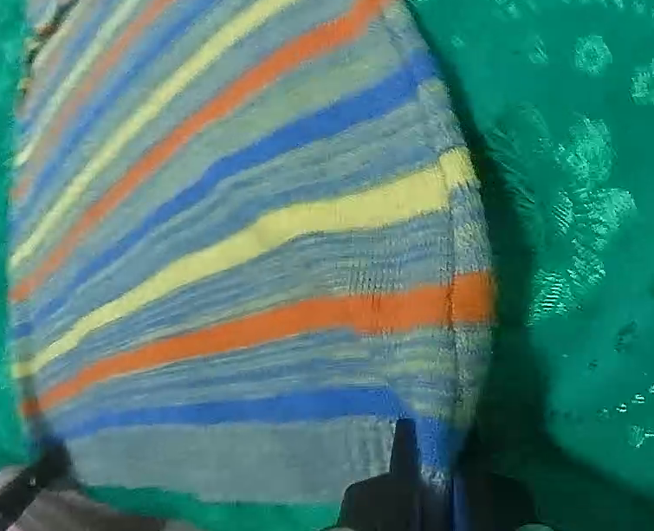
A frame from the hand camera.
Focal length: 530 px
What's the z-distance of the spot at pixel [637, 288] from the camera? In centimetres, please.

8.7

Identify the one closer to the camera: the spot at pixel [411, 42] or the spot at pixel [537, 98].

spot at pixel [537, 98]

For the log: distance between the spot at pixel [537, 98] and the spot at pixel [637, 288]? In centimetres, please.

4.3

